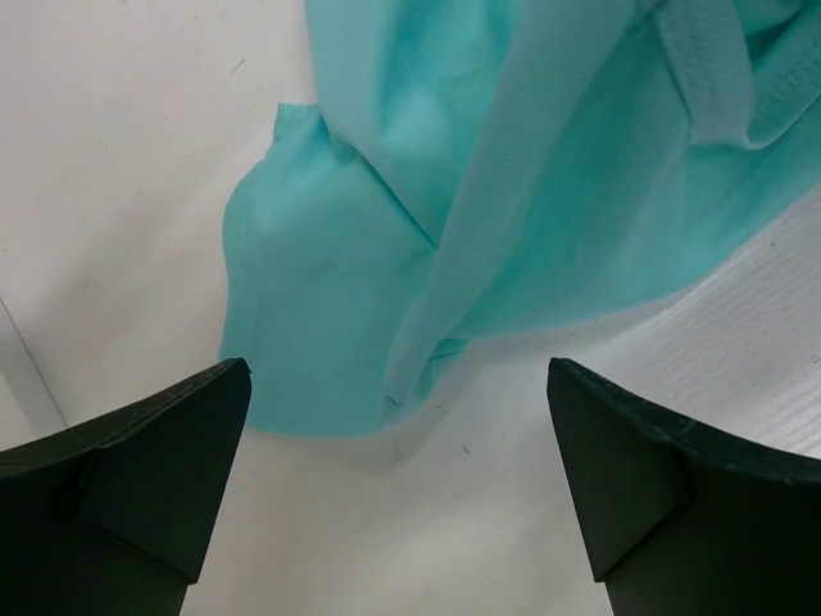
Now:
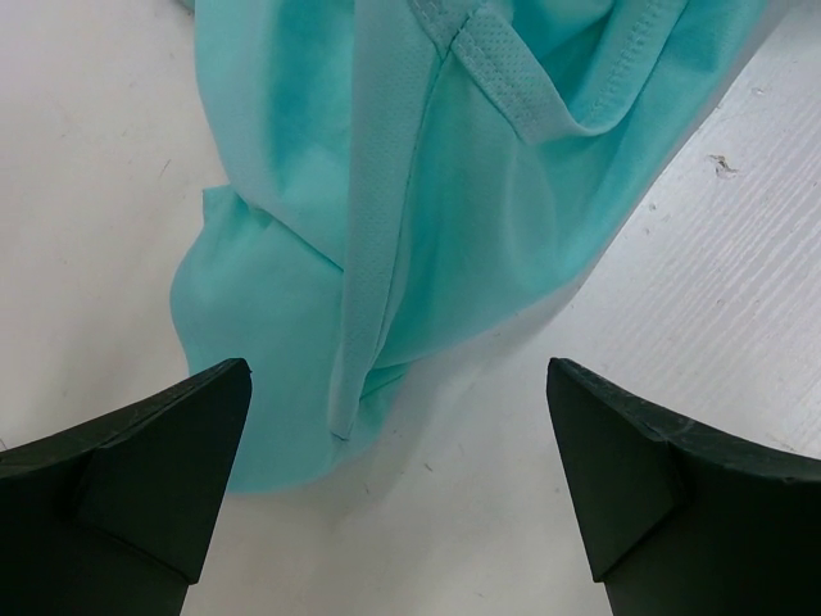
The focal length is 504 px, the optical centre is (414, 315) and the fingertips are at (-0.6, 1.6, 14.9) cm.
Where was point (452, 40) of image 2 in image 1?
[657, 7]
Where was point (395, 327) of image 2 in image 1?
[479, 301]
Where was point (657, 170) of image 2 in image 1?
[789, 205]
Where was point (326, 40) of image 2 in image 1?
out of view
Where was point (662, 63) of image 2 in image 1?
out of view
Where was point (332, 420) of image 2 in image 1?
[389, 382]
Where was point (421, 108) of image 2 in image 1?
[596, 79]
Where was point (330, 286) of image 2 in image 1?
[406, 244]
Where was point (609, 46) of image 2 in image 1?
[780, 58]
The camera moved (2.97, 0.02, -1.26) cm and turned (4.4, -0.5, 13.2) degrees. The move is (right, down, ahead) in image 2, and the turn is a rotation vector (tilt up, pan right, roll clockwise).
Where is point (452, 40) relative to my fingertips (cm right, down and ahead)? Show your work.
Match in image 1: (657, 7)
Lens distortion: small
Corrected for the turn = (657, 7) rotated by (-4.4, 0.5, -13.2) degrees = (582, 12)
Disparity in x = 582 − 452 = 130 px
Pixels from centre = 582 − 414 = 168 px
Depth = (focal length × move right − pixels from centre × move ahead) ÷ disparity = (504 × 2.97 − 168 × (-1.26)) ÷ 130 = (1496.88 − (-211.68)) ÷ 130 = 1708.56 ÷ 130 = 13.1 cm
Right of the camera = (x − centre x) × depth ÷ focal length = (452 − 414) × 13.1 ÷ 504 = 1.0 cm
Down from the camera = (y − centre y) × depth ÷ focal length = (40 − 315) × 13.1 ÷ 504 = -7.1 cm
From the fingertips = (right, down, depth) − fingertips = (1.0, -7.1, 13.1) − (-0.6, 1.6, 14.9) = (1.6, -8.7, -1.8) cm
Between the fingers? no
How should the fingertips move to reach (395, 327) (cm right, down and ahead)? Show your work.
Match in image 1: (479, 301)
Lens distortion: small
Corrected for the turn = (479, 301) rotated by (-4.4, 0.5, -13.2) degrees = (483, 324)
Disparity in x = 483 − 395 = 88 px
Pixels from centre = 483 − 414 = 69 px
Depth = (focal length × move right − pixels from centre × move ahead) ÷ disparity = (504 × 2.97 − 69 × (-1.26)) ÷ 88 = (1496.88 − (-86.94)) ÷ 88 = 1583.82 ÷ 88 = 18.0 cm
Right of the camera = (x − centre x) × depth ÷ focal length = (395 − 414) × 18.0 ÷ 504 = -0.7 cm
Down from the camera = (y − centre y) × depth ÷ focal length = (327 − 315) × 18.0 ÷ 504 = 0.4 cm
From the fingertips = (right, down, depth) − fingertips = (-0.7, 0.4, 18.0) − (-0.6, 1.6, 14.9) = (-0.1, -1.2, 3.1) cm
Between the fingers? no
